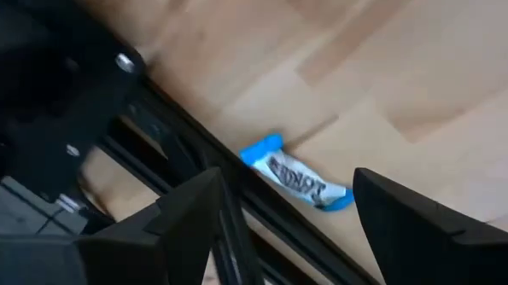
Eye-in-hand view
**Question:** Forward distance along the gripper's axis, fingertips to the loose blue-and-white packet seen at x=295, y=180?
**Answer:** 8 cm

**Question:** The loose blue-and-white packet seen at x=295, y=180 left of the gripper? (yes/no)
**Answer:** no

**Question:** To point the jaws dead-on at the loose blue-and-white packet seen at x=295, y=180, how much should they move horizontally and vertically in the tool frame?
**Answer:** right 1 cm, down 5 cm

